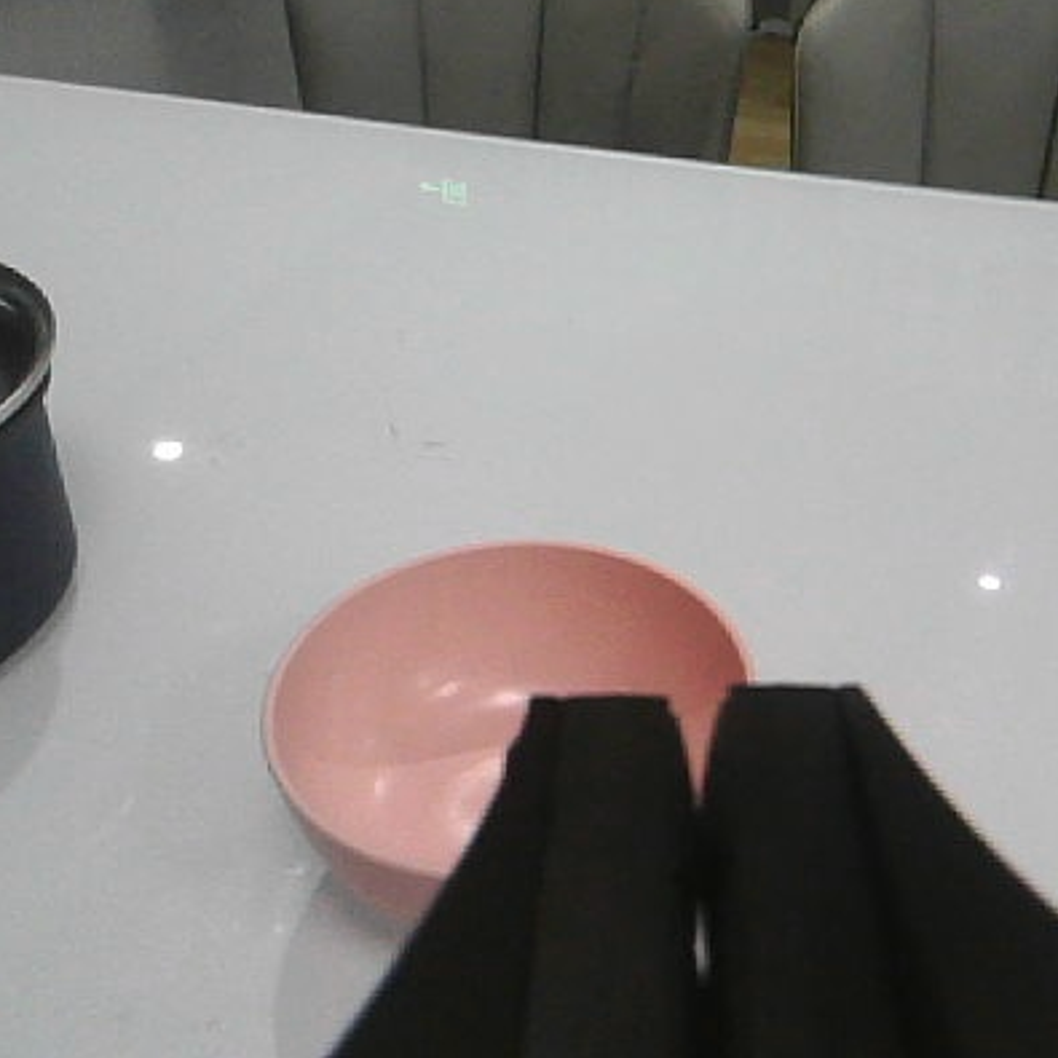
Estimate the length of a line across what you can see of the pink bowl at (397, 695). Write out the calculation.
True size ≈ 13.2 cm
Edges: (287, 796), (703, 598)
Apparent size = √((703 − 287)² + (796 − 598)²) = 461 px
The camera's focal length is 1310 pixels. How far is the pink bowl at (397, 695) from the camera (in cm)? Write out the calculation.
Depth = focal length × true size ÷ apparent size = 1310 × 13.2 ÷ 461 = 37.5 cm
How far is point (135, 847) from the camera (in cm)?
39.1
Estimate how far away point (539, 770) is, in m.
0.10
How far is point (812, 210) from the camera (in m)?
0.81
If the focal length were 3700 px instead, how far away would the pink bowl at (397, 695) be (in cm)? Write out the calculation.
Depth = focal length × true size ÷ apparent size = 3700 × 13.2 ÷ 461 = 105.9 cm
